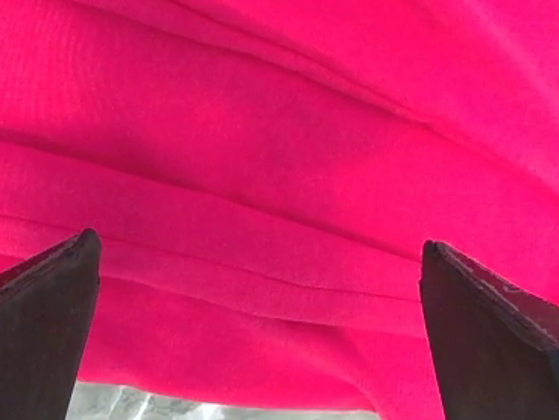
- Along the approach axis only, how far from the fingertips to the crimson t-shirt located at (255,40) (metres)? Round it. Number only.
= 0.08
